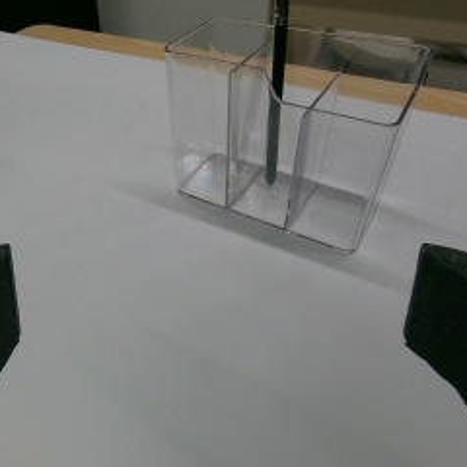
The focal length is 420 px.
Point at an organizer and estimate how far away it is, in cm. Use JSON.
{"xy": [355, 72], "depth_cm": 23.9}
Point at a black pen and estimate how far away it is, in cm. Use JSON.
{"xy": [281, 24], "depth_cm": 23.8}
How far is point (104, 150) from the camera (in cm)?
35.0
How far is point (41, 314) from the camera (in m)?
0.233
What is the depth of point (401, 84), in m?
0.226
